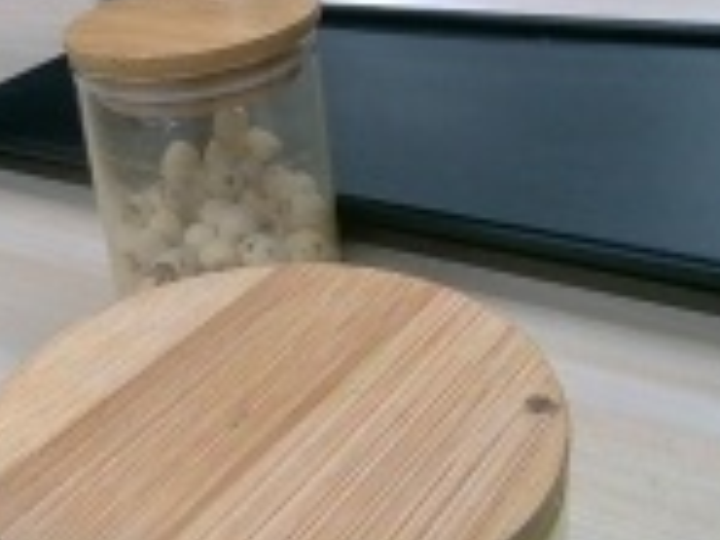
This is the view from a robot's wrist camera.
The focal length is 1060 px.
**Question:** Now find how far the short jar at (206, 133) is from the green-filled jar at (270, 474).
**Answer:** 17.0 cm

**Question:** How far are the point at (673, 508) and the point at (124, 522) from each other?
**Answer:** 17.3 cm

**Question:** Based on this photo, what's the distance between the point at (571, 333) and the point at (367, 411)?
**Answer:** 20.1 cm

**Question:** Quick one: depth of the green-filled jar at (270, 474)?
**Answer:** 12.6 cm

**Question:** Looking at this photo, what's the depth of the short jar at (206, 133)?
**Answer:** 28.2 cm

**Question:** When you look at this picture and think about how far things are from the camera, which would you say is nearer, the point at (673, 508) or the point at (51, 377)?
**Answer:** the point at (51, 377)

